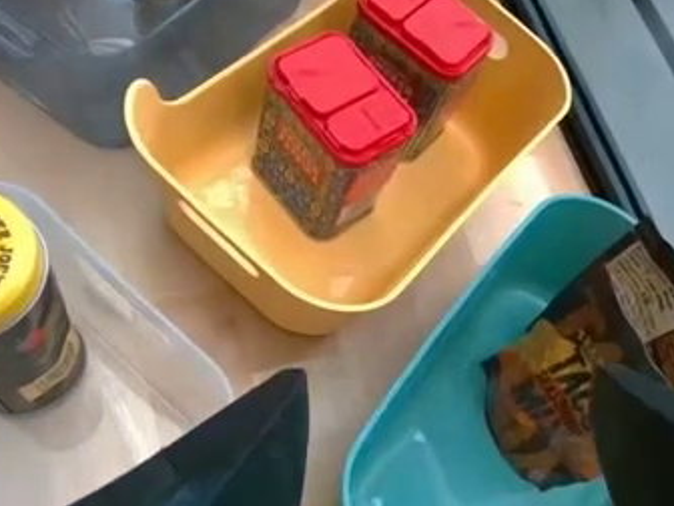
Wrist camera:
Q1. In the camera image, which side of the taco seasoning packet at [594, 322], right or left, is the one nearer the gripper?
A1. left

Q2. To drag the yellow tray at [197, 125] away from the centre of the photo, which way should it be pulled, left or right?
A2. left

